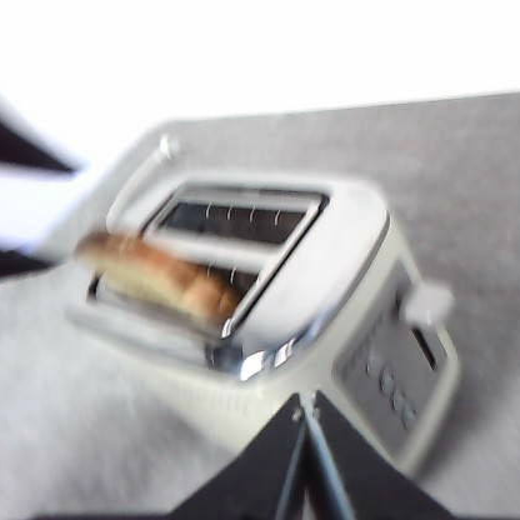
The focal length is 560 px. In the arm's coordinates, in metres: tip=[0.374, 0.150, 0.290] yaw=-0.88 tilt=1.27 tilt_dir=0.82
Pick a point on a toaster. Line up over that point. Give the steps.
Toaster: pixel (310, 276)
Where the gripper would land: below the image
Error right in the image ≈ -0.032 m
Error up in the image ≈ 0.164 m
Image right, in the arm's axes = (cos(yaw), sin(yaw)) = (cos(-0.88), sin(-0.88)) = (0.637, -0.771)
Image up, in the arm's axes = (-sin(yaw), cos(yaw)) = (0.771, 0.637)
Move = error right × image right + error up × image up = -0.032 × (0.637, -0.771) + 0.164 × (0.771, 0.637) = (0.106, 0.129) m
Target = tip + move = (0.374, 0.150) + (0.106, 0.129) = (0.480, 0.279) m
Length of the move = √(0.106² + 0.129²) = 0.167 m
Lined up before moving (within 0.02 m)? 0.167 ≥ 0.02, so no
